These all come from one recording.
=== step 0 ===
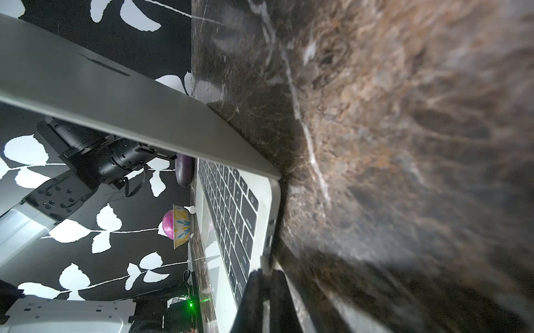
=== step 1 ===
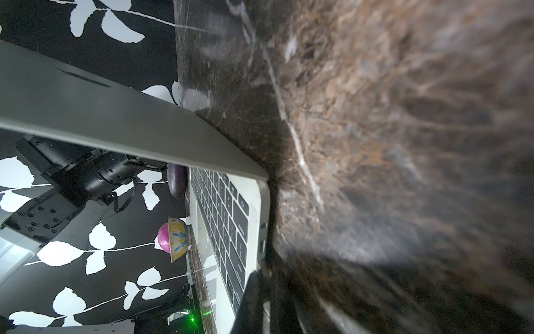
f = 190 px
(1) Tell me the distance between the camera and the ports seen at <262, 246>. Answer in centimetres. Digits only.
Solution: 10.3
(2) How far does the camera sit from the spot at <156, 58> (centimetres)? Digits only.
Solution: 53.8
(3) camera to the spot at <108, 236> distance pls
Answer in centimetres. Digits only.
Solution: 60.6
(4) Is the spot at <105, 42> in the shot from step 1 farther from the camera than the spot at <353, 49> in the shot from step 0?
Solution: Yes.
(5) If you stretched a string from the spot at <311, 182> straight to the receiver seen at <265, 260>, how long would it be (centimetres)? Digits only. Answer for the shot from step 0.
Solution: 5.7
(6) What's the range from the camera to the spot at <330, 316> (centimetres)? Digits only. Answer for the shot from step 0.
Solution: 7.5
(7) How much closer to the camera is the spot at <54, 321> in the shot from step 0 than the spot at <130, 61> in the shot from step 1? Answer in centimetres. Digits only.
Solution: 16.1
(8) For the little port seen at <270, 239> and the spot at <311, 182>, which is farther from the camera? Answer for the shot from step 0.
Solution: little port seen at <270, 239>
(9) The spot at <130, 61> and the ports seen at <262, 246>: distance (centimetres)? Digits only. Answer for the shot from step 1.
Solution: 63.7
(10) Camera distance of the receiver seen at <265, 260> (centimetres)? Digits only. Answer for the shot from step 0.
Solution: 11.1
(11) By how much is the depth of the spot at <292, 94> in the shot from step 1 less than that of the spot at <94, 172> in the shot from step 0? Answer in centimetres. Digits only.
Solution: 23.7
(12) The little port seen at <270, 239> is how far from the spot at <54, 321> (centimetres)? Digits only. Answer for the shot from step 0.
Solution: 52.3
